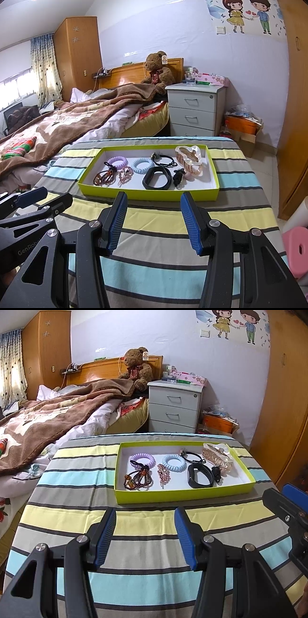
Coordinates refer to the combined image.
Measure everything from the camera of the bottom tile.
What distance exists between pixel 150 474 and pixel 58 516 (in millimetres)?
194

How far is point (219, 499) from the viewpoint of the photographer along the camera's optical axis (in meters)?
0.250

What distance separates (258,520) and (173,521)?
17.2 centimetres

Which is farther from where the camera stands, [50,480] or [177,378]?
[177,378]

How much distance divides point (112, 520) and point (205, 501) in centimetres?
19.6

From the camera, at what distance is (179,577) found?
5.66 inches

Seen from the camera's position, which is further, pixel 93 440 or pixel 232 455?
pixel 93 440

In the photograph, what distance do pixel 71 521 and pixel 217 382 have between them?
1.504m

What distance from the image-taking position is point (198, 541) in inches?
2.91

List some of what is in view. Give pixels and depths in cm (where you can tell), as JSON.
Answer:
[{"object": "black hair tie", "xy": [192, 454]}, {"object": "black wristband", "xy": [201, 475], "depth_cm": 29.8}, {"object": "lime-green tray", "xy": [184, 496], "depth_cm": 23.5}, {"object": "brown blanket", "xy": [28, 433], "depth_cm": 53.0}, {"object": "purple spiral hair tie", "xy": [142, 459]}, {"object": "white nightstand", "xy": [175, 405], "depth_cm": 100.7}]

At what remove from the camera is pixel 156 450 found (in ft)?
1.146

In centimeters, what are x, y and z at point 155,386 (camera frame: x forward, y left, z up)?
(97.1, -1.7, 57.0)

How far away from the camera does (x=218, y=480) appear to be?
0.283m

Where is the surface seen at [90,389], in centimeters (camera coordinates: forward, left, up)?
(109.7, 54.8, 67.7)

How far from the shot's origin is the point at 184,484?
27.5 centimetres

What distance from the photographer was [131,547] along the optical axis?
17.6 centimetres

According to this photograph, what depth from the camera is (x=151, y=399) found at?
1044mm

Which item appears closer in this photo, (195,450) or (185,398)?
(195,450)
